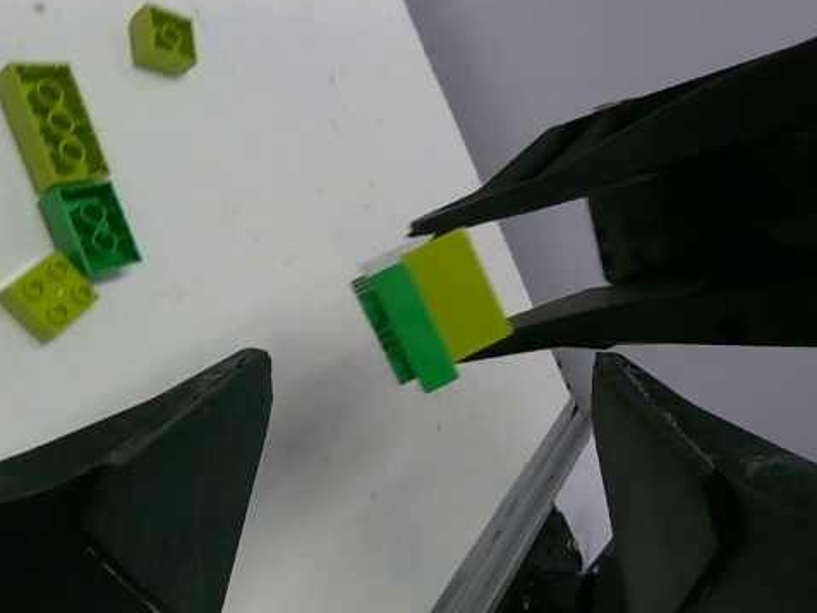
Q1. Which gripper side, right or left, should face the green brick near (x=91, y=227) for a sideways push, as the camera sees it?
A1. Left.

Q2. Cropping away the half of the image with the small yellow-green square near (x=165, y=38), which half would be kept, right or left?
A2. Right.

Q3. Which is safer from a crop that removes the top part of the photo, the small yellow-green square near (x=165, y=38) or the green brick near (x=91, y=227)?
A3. The green brick.

